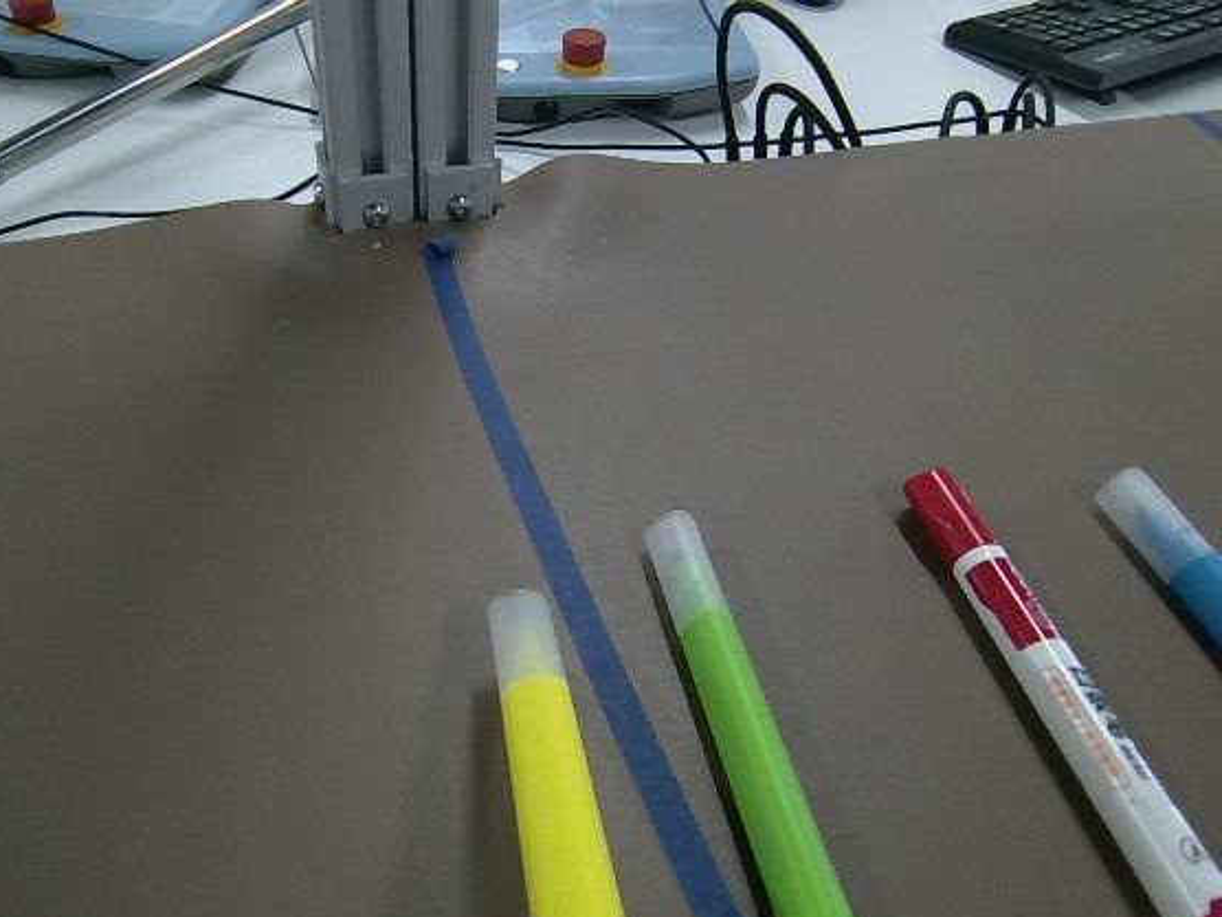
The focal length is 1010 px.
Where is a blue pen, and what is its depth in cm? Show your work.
Position in the image: (1130, 500)
Edges: (1156, 570), (1198, 535)
Apparent span = √((1198 − 1156)² + (570 − 535)²) = 55 px
Real span ≈ 1.6 cm
Distance = focal length × real span / apparent span = 1010 × 1.6 / 55 = 29.4 cm
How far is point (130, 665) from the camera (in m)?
0.26
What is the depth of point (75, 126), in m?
0.60
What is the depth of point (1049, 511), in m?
0.31
